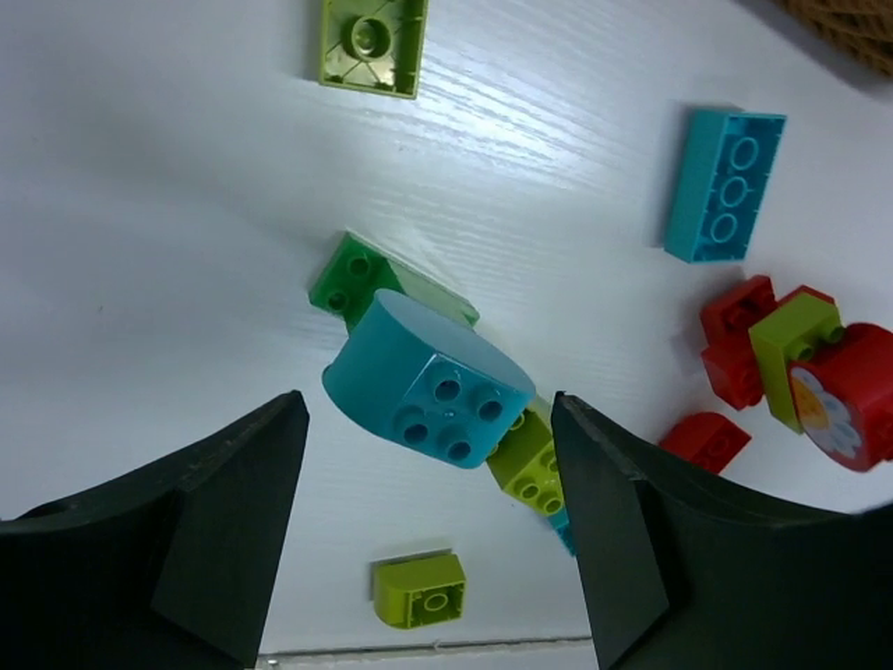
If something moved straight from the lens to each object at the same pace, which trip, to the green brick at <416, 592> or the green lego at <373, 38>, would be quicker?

The green lego.

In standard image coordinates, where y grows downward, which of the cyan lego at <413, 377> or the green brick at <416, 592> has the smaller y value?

The cyan lego.

